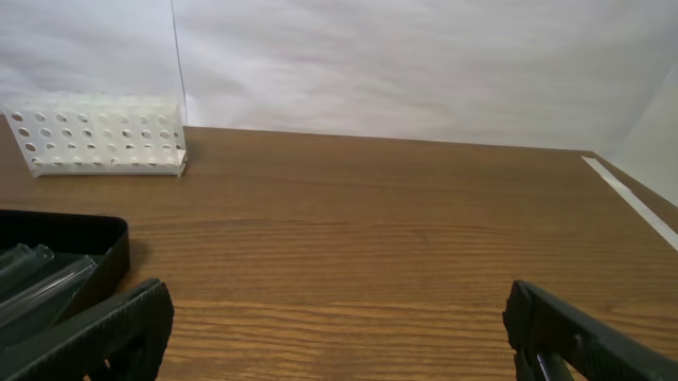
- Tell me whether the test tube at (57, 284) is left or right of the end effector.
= left
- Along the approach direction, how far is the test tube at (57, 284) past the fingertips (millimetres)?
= 151
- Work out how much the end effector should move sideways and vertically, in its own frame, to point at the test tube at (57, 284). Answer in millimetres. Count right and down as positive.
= (-249, 139)
